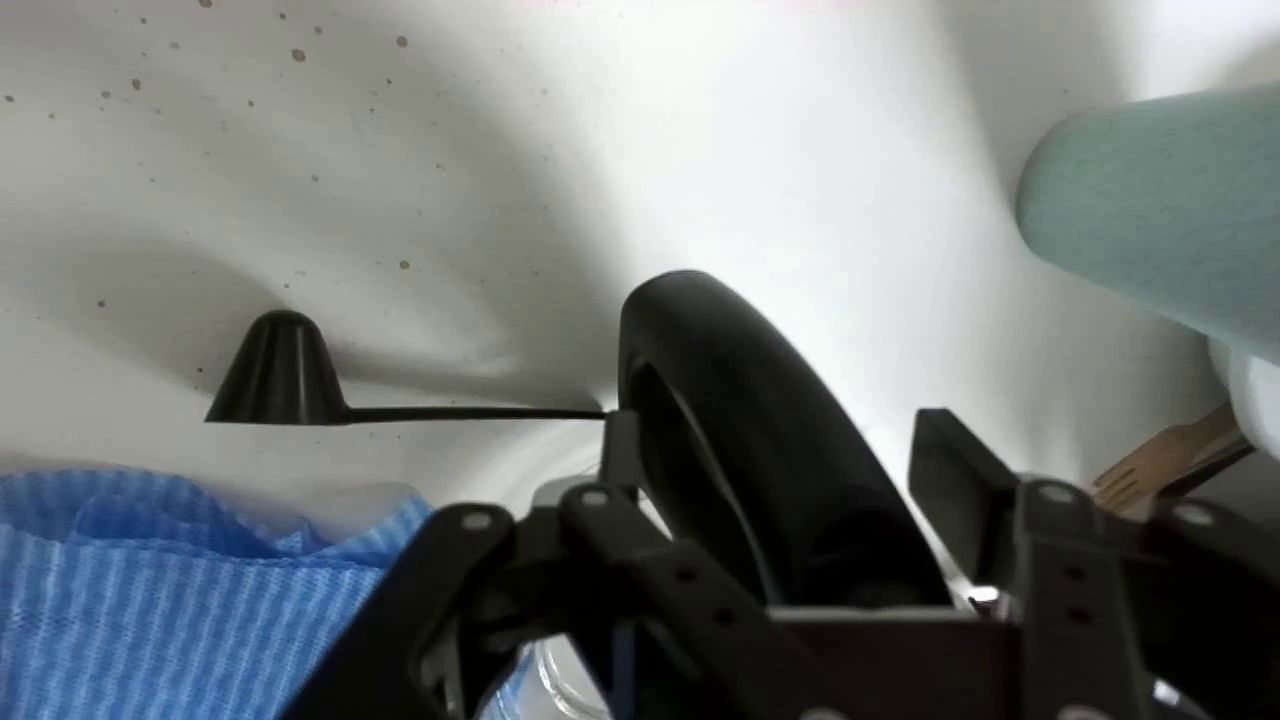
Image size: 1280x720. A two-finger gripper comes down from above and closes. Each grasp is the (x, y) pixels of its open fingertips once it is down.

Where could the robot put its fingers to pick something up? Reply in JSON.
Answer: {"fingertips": [[117, 375], [456, 398]]}

